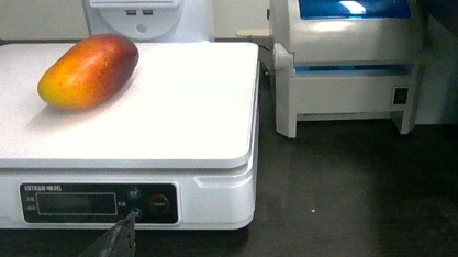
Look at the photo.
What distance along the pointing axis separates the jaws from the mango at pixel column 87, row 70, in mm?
The mango at pixel column 87, row 70 is 303 mm ahead.
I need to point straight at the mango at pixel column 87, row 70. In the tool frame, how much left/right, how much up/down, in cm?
It's 18 cm to the left and 9 cm down.
